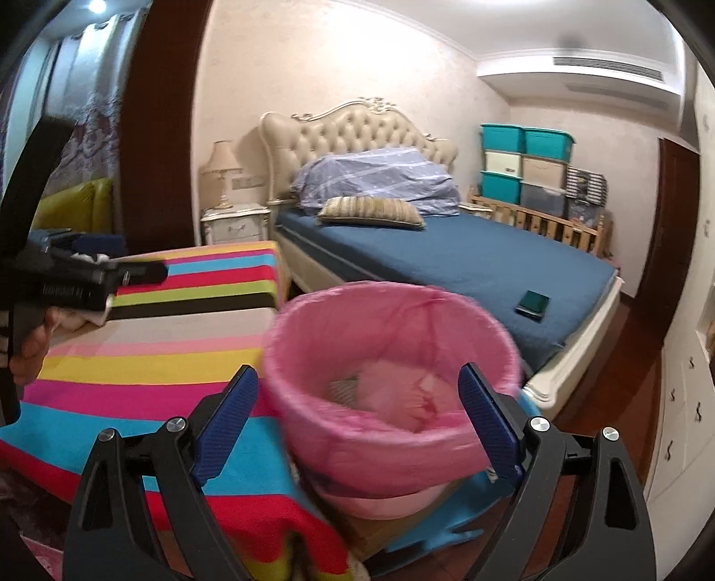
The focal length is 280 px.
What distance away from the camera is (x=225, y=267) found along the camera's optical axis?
44.3 centimetres

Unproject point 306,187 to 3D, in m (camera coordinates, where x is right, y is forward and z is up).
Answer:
(-0.348, 1.670, 0.700)

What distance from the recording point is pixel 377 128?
6.870 feet

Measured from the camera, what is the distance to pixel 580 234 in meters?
2.064

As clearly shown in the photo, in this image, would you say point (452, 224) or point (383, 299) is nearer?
point (383, 299)

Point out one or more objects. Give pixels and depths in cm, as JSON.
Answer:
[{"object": "bed", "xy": [469, 264], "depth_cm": 92.9}]

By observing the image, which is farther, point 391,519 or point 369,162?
point 369,162

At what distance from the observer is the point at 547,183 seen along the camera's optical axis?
7.474 ft

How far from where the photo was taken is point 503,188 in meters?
2.786

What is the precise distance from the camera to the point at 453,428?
15.0 centimetres

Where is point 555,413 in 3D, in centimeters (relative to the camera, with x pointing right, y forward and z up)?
(53.1, 56.2, -32.0)

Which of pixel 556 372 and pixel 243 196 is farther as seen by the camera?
pixel 243 196

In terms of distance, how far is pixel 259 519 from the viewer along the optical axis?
11.1cm

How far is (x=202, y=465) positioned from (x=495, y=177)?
3567mm

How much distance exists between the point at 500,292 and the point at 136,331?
81.5 centimetres

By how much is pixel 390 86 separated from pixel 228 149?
1.668 metres

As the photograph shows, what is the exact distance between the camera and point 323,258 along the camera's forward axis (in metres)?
1.328

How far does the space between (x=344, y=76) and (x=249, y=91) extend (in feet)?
2.790
